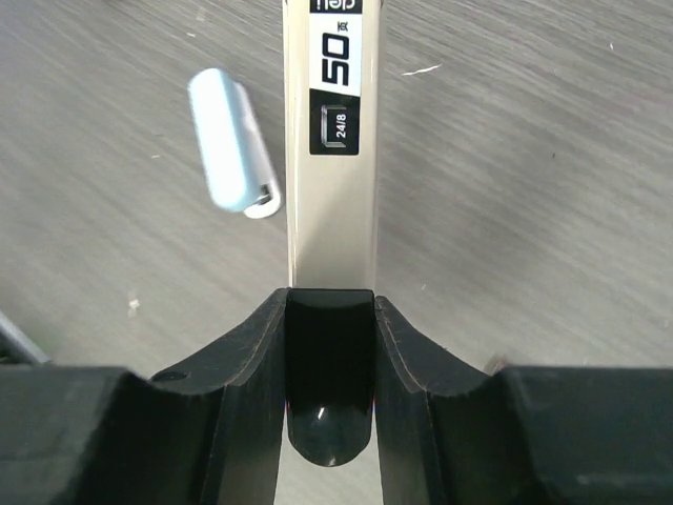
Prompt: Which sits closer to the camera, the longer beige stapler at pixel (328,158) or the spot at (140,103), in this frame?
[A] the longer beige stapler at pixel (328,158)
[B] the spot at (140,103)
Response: [A]

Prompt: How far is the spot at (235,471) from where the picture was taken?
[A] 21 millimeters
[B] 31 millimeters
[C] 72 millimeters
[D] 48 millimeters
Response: [C]

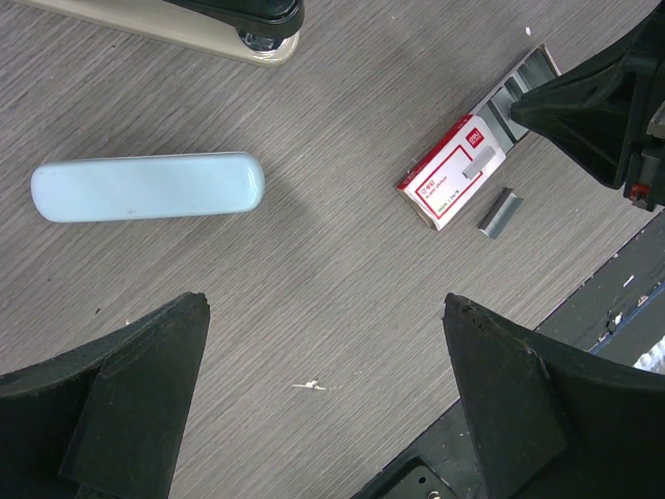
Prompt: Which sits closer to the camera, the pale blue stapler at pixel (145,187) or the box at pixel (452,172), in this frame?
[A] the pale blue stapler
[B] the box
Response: [A]

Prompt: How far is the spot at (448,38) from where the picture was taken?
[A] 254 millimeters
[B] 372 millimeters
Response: [A]

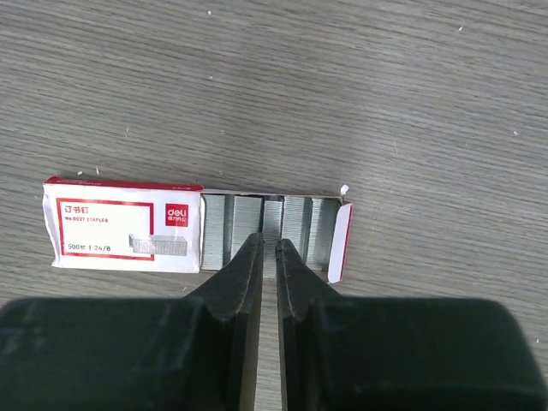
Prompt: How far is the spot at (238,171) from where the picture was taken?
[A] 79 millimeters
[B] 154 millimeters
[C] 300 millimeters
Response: [B]

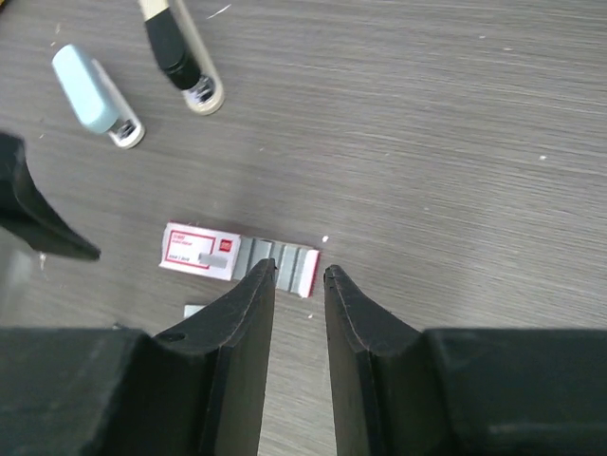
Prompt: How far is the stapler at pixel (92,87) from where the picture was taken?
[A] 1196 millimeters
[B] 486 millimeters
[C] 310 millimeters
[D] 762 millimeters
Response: [C]

